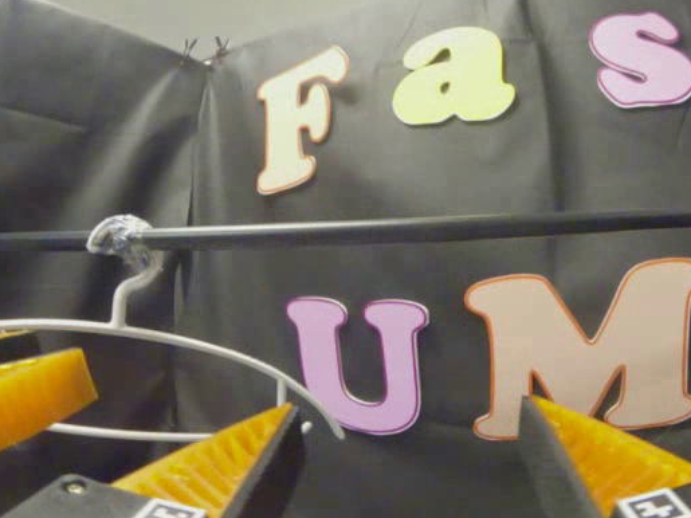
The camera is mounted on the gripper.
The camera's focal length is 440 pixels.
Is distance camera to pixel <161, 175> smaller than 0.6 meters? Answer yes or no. no
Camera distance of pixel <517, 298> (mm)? Looks like 568 millimeters.
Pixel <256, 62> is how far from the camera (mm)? I'd estimate 1102 millimeters.
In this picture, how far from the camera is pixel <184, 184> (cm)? Roughly 106.9 centimeters from the viewpoint.
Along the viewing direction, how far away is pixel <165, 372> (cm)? Roughly 89.8 centimeters from the viewpoint.
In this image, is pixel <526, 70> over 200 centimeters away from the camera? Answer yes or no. no
